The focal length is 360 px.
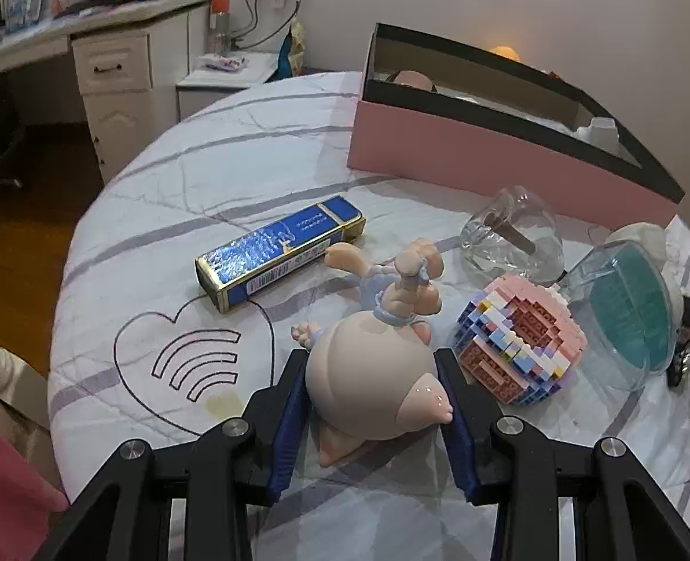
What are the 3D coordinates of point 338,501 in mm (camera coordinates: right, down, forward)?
(-3, 65, 91)

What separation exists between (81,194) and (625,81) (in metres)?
2.331

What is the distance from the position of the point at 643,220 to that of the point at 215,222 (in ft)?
0.985

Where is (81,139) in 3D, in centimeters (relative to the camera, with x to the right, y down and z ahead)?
(-137.6, -69.9, 135.8)

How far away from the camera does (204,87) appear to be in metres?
0.916

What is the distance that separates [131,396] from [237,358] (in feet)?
0.134

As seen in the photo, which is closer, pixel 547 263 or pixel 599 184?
pixel 547 263

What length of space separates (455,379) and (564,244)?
0.153 m

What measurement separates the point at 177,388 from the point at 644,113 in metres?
1.910

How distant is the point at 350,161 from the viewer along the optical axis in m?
0.203

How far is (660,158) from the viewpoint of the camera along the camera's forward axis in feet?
3.997

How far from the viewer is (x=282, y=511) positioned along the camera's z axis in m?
0.087

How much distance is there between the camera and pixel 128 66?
0.714 m

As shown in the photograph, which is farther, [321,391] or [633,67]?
[633,67]

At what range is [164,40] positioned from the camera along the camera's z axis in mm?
749

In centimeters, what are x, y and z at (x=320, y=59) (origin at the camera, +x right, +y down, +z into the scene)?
(-10.6, -83.2, 116.6)

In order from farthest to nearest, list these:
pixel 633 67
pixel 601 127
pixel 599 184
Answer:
1. pixel 633 67
2. pixel 601 127
3. pixel 599 184

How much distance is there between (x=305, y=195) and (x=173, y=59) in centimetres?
104.1

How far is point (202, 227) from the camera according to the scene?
153 millimetres

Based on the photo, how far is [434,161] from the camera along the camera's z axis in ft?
0.649

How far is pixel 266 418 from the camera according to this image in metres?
0.081

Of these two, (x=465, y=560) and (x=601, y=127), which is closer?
(x=465, y=560)

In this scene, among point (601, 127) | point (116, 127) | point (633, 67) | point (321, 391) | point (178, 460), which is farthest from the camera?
point (633, 67)
